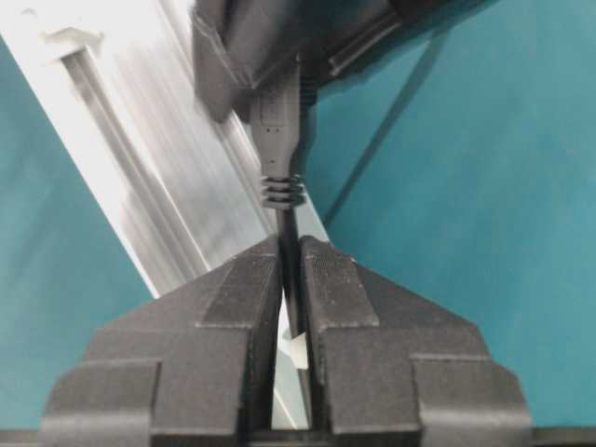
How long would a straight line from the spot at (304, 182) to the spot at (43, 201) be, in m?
0.094 m.
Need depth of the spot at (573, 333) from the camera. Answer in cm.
28.7 cm.
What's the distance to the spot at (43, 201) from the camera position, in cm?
20.3 cm.
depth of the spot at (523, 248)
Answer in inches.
10.7 in.
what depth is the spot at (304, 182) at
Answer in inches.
9.2 in.
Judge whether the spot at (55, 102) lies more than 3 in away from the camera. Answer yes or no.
Yes.
